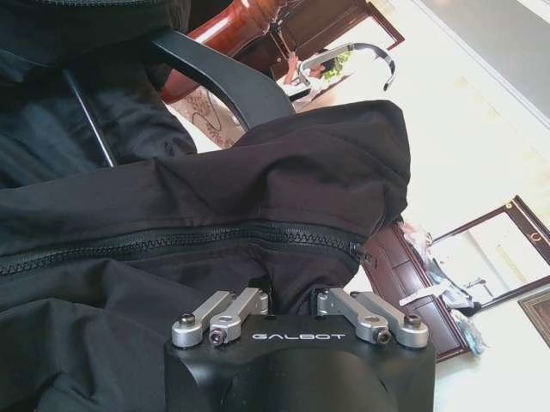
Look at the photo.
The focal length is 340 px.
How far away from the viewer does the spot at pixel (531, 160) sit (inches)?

Its depth is about 120.5 in.

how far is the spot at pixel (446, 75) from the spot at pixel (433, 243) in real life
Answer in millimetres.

Around 1962 mm, point to point.

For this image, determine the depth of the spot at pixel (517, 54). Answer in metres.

2.958 m from the camera.

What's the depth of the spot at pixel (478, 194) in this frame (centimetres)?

Around 317.5 cm.

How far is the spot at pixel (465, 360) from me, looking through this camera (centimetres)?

Roughly 278.8 cm.

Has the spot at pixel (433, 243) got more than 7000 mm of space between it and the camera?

no

